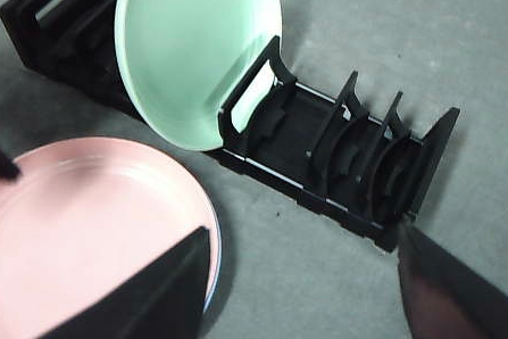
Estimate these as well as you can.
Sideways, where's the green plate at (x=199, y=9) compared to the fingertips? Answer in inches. 3.6 inches to the left
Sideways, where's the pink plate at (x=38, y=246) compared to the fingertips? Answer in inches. 8.4 inches to the left
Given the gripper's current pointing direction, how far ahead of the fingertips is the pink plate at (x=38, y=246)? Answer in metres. 0.246 metres
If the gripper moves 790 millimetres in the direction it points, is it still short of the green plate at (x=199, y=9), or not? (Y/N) N
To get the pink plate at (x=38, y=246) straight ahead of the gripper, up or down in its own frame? down
